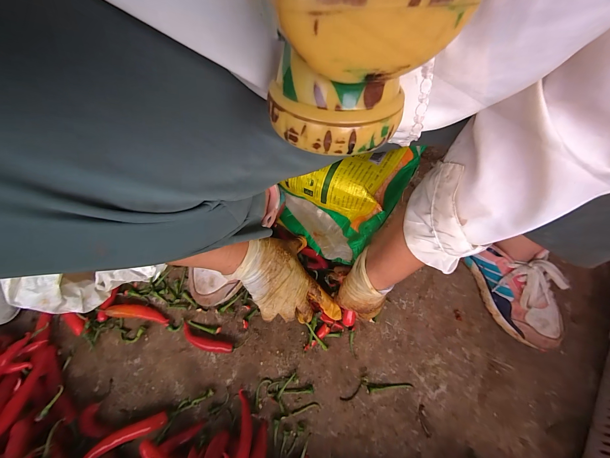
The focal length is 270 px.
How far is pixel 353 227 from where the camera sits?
0.414 metres

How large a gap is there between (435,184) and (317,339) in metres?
0.288

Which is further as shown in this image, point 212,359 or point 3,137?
point 212,359

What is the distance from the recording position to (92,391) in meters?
0.402

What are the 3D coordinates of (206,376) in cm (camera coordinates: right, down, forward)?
(-15.0, 22.5, 41.3)

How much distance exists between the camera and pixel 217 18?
95 mm

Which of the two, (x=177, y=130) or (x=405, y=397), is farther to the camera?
(x=405, y=397)

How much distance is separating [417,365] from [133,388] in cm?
43.2

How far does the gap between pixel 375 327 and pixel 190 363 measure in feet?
0.973

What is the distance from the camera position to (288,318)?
15.79 inches

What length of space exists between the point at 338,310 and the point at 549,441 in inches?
13.43

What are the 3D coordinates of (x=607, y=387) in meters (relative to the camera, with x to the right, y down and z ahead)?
(0.432, 0.226, 0.386)

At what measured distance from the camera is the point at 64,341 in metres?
0.425

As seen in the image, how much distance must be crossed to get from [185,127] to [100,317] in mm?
458

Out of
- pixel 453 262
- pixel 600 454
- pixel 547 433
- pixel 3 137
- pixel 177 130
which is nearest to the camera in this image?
pixel 3 137

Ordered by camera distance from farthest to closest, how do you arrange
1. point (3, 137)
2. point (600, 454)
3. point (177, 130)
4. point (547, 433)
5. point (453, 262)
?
point (547, 433)
point (600, 454)
point (453, 262)
point (177, 130)
point (3, 137)

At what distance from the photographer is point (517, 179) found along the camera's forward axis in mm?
197

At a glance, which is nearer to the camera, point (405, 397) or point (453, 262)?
point (453, 262)

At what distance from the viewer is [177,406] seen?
394mm

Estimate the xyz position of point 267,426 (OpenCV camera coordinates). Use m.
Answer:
(-0.054, 0.281, 0.386)

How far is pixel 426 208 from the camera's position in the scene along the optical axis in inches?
10.33

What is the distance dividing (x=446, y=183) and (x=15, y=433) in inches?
22.41

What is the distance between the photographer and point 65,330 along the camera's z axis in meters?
0.433
